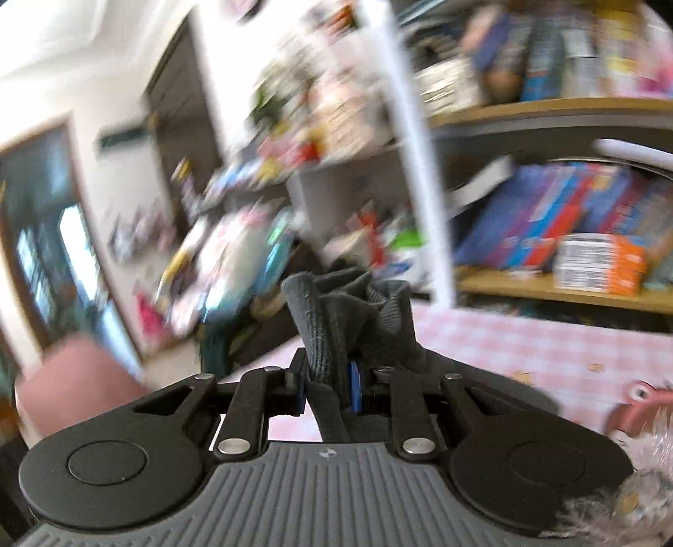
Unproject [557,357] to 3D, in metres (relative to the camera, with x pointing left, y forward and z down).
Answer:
(-0.301, 0.316, 0.100)

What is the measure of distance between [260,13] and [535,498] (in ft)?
4.577

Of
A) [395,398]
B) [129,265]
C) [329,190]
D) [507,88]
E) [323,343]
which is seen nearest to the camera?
[395,398]

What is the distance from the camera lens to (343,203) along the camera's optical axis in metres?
0.921

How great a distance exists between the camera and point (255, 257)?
611 mm

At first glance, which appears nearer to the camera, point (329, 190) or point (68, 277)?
point (329, 190)

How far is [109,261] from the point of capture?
6.510ft

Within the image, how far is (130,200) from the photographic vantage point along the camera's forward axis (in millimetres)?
2061

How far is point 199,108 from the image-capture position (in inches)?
56.90

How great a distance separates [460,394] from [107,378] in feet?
2.226

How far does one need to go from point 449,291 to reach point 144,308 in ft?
7.316

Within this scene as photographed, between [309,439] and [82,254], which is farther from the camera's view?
[82,254]

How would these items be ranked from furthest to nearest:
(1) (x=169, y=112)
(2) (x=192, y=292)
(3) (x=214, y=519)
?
(1) (x=169, y=112), (2) (x=192, y=292), (3) (x=214, y=519)

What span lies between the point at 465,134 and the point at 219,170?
134.8 cm

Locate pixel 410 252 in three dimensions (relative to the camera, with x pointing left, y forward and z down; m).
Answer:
(-0.173, 0.623, -0.055)

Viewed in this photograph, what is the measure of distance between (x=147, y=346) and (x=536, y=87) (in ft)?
8.803

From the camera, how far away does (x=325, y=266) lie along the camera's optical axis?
25.42 inches

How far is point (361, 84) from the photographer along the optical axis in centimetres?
48.9

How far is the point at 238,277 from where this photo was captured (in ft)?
1.907

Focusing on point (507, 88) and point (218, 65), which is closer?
point (507, 88)

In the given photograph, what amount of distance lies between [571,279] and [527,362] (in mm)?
162

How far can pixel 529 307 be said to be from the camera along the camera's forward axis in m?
0.463

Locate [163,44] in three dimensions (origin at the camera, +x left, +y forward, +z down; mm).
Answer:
(1148, 1539, -1672)
